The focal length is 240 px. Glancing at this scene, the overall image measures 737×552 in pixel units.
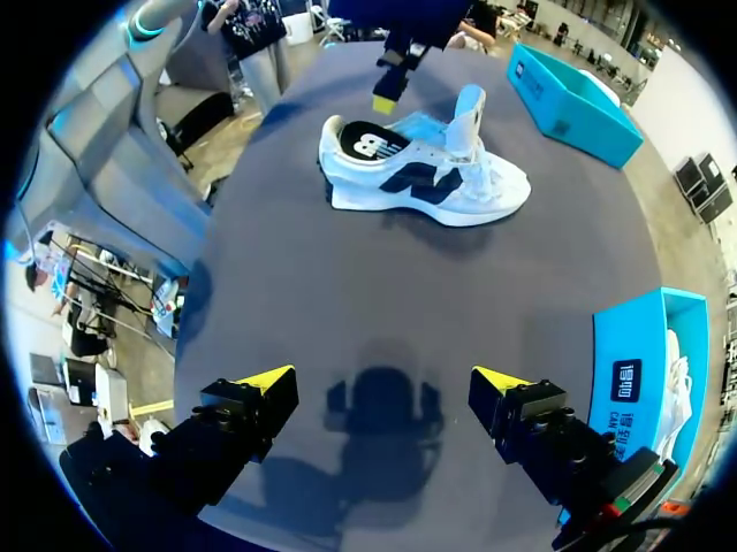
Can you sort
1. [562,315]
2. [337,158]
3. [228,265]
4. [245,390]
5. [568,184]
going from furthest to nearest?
1. [568,184]
2. [228,265]
3. [562,315]
4. [337,158]
5. [245,390]

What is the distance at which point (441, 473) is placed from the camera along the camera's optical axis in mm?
220

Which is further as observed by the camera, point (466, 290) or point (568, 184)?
point (568, 184)

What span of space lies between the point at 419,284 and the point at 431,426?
171 mm

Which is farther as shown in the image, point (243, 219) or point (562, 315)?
point (243, 219)

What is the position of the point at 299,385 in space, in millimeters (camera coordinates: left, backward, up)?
(101, -258, -123)

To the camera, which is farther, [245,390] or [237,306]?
[237,306]

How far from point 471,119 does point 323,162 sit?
179mm

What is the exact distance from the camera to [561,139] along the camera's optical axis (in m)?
0.377

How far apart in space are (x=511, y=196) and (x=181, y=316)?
1.713 ft

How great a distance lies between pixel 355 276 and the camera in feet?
0.976

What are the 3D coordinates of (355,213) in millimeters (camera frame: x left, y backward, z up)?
(40, -325, 97)

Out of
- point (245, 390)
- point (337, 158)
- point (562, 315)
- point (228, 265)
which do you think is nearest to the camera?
point (245, 390)

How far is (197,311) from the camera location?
11.29 inches

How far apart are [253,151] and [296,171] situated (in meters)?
0.142

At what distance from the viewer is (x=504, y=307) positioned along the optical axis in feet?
0.917

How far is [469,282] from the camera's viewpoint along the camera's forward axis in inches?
11.45

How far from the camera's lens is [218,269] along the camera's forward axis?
306 millimetres

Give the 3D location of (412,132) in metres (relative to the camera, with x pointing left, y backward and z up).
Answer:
(-0.036, -0.261, 0.189)

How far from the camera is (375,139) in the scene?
0.260 metres

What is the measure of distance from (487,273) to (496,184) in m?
0.117

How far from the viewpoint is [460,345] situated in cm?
26.8

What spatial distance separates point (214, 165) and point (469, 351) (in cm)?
214.2
